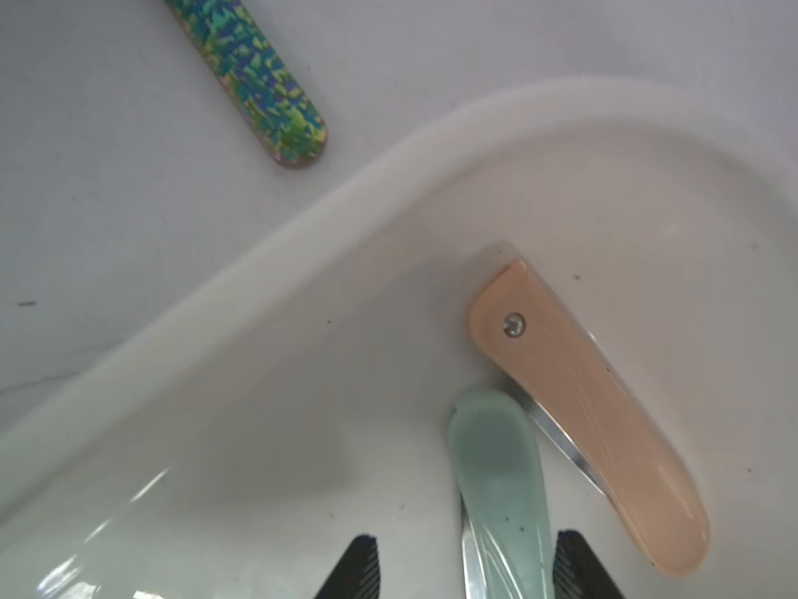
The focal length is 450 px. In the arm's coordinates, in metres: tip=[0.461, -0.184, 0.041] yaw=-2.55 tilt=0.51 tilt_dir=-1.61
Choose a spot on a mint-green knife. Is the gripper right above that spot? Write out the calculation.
Mint-green knife: at (508, 520)
Where the gripper would land: (421, 502)
Gap right in the image ≈ 0.021 m
Gap up in the image ≈ -0.003 m
Image right, in the arm's axes = (cos(yaw), sin(yaw)) = (cos(-2.55), sin(-2.55)) = (-0.830, -0.558)
Image up, in the arm's axes = (-sin(yaw), cos(yaw)) = (0.558, -0.830)
Move = gap right · image right + gap up · image up = 0.021 · (-0.830, -0.558) + (-0.003) · (0.558, -0.830) = (-0.019, -0.009) m
Goal = tip + move = (0.461, -0.184) + (-0.019, -0.009) = (0.442, -0.193) m
Distance to move = √((-0.019)² + (-0.009)²) = 0.021 m
Lined up (within 0.02 m)? 0.021 ≥ 0.02, so no
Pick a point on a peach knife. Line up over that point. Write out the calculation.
Peach knife: at (583, 423)
Where the gripper would land: (421, 502)
Gap right in the image ≈ 0.043 m
Gap up in the image ≈ 0.017 m
Image right, in the arm's axes = (cos(yaw), sin(yaw)) = (cos(-2.55), sin(-2.55)) = (-0.830, -0.558)
Image up, in the arm's axes = (-sin(yaw), cos(yaw)) = (0.558, -0.830)
Move = gap right · image right + gap up · image up = 0.043 · (-0.830, -0.558) + 0.017 · (0.558, -0.830) = (-0.026, -0.038) m
Goal = tip + move = (0.461, -0.184) + (-0.026, -0.038) = (0.435, -0.222) m
Distance to move = √((-0.026)² + (-0.038)²) = 0.046 m
Lined up before moving (within 0.02 m)? 0.046 ≥ 0.02, so no
